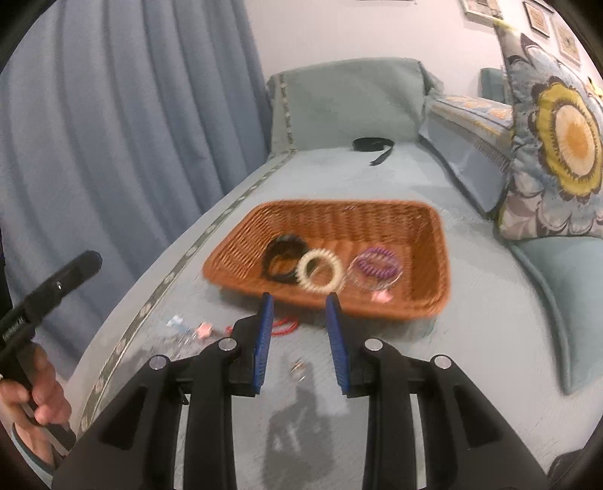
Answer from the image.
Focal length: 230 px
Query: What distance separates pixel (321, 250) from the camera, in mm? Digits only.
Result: 284
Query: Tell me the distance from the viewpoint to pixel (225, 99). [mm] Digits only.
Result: 782
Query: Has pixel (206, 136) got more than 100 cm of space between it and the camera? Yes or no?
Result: no
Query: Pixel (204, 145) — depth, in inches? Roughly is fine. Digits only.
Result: 29
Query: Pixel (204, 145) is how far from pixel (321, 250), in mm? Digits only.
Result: 680
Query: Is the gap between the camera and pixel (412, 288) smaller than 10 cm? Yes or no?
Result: no
